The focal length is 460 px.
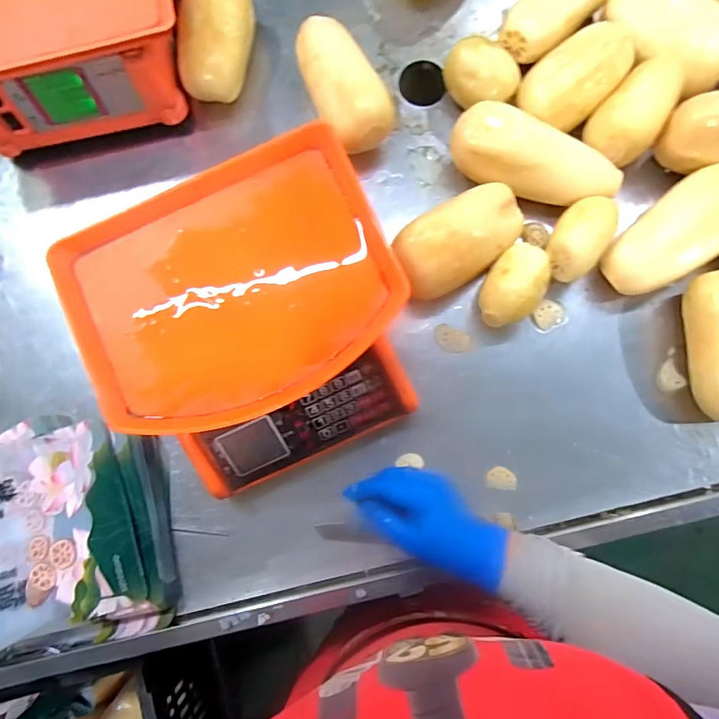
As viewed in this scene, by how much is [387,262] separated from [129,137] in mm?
398

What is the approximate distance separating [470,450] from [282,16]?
1.891 ft

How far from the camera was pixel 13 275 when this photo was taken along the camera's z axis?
0.57 metres

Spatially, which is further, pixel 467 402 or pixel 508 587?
pixel 467 402

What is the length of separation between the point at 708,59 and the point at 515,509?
0.51 m

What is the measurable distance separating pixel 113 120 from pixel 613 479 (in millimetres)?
692

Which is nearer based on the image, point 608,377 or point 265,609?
point 265,609

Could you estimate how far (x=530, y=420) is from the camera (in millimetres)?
509

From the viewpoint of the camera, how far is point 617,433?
0.50 metres

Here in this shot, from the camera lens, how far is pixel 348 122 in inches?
19.90

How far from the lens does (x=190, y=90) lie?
0.55 m

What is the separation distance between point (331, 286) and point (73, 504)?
0.36 metres

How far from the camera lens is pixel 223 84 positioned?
1.800 feet

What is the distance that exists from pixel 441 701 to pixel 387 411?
0.28 metres

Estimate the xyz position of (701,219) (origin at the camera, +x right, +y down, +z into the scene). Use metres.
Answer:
(0.341, -0.138, 0.482)

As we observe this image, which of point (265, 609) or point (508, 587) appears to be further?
point (265, 609)

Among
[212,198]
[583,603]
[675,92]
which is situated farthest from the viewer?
[675,92]

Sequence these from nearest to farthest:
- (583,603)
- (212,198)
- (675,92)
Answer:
1. (583,603)
2. (212,198)
3. (675,92)

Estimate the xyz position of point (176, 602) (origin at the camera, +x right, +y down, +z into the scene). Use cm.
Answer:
(-19.9, 26.4, 48.1)

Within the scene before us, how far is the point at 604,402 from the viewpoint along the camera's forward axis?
1.667 ft

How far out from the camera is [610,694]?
206 mm

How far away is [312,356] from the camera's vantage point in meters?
0.41

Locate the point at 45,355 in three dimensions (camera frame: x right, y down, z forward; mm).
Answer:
(-372, -3, 537)
